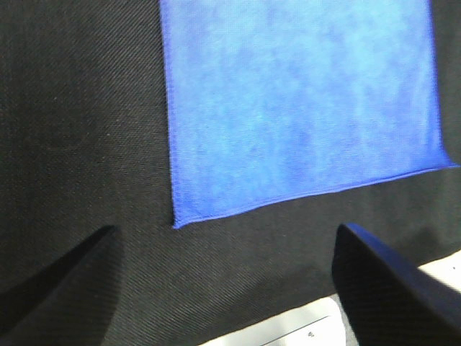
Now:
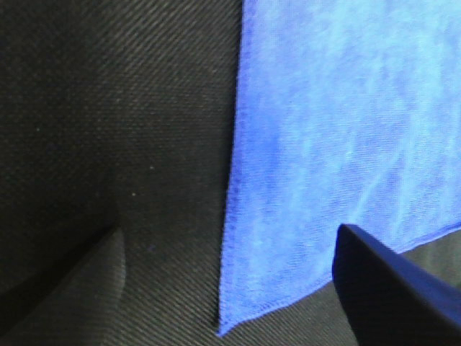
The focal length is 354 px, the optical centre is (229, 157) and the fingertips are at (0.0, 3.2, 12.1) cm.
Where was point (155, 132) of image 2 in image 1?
[118, 101]
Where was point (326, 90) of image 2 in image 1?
[230, 76]
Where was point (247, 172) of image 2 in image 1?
[180, 125]
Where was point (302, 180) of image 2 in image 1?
[223, 132]
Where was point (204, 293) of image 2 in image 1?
[162, 201]
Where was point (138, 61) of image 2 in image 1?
[104, 64]
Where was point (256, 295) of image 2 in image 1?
[200, 207]
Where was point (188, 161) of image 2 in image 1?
[140, 118]
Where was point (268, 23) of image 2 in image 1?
[179, 38]
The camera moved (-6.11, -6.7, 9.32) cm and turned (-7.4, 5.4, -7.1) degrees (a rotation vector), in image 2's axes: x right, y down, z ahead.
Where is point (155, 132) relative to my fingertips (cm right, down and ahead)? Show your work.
Same point in image 1: (118, 101)
Lens distortion: small
Corrected for the turn = (118, 101) rotated by (7.4, -5.4, 7.1) degrees = (87, 34)
Parallax in y = 34 - 132 = -98 px
Pixels from centre = 34 - 157 = -123 px
Depth = (focal length · move down - pixels from centre · move ahead) / parallax = (354 · (-6.7) - (-123) · 9.32) / (-98) = (-2371.8 - (-1146.36)) / (-98) = -1225.44 / (-98) = 12.5 cm
Right of the camera = (x - centre x) · depth / focal length = (155 - 229) · 12.5 / 354 = -2.6 cm
Down from the camera = (y - centre y) · depth / focal length = (132 - 157) · 12.5 / 354 = -0.9 cm
From the fingertips = (right, down, depth) - fingertips = (-2.6, -0.9, 12.5) - (0.0, 3.2, 12.1) = (-2.6, -4.1, 0.4) cm
Is that point where the fingertips would close? no
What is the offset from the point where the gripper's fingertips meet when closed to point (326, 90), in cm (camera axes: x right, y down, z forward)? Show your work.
Same point in image 1: (230, 76)
Lens distortion: small
Corrected for the turn = (230, 76) rotated by (7.4, -5.4, 7.1) degrees = (209, 25)
Parallax in x = 209 - 326 = -117 px
Pixels from centre = 209 - 229 = -20 px
Depth = (focal length · move right - pixels from centre · move ahead) / parallax = (354 · (-6.11) - (-20) · 9.32) / (-117) = (-2162.94 - (-186.4)) / (-117) = -1976.54 / (-117) = 16.9 cm
Right of the camera = (x - centre x) · depth / focal length = (326 - 229) · 16.9 / 354 = 4.6 cm
Down from the camera = (y - centre y) · depth / focal length = (90 - 157) · 16.9 / 354 = -3.2 cm
From the fingertips = (right, down, depth) - fingertips = (4.6, -3.2, 16.9) - (0.0, 3.2, 12.1) = (4.6, -6.4, 4.8) cm
Is that point where the fingertips would close? no
